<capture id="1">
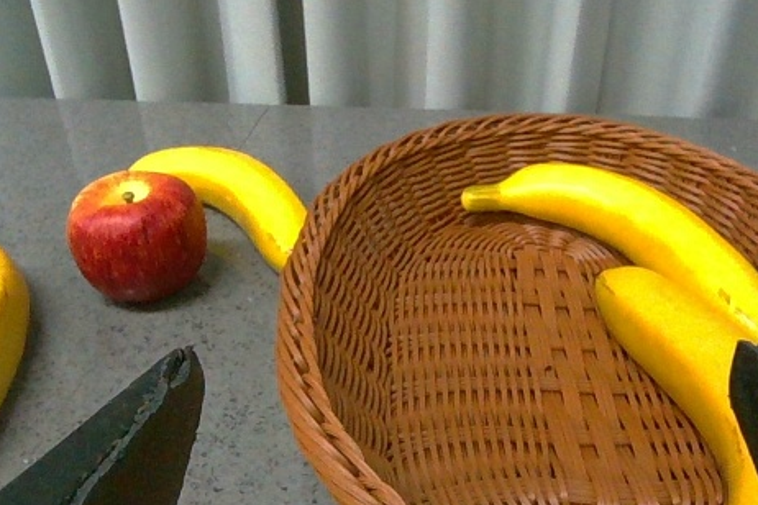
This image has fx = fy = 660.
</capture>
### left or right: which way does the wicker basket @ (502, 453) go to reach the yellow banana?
Left

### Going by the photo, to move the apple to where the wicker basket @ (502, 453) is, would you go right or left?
Right

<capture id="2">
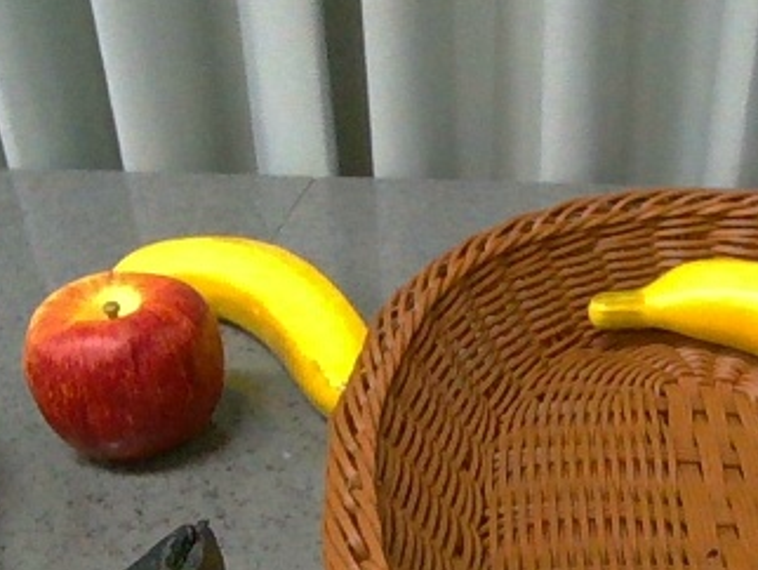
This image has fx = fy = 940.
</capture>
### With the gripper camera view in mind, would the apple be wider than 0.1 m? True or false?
False

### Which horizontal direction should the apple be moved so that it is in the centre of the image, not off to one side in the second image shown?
Right

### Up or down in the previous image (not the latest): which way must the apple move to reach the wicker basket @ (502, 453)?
Down

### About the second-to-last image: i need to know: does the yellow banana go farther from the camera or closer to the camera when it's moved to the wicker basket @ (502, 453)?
Closer

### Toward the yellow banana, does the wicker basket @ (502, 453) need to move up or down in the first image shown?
Up

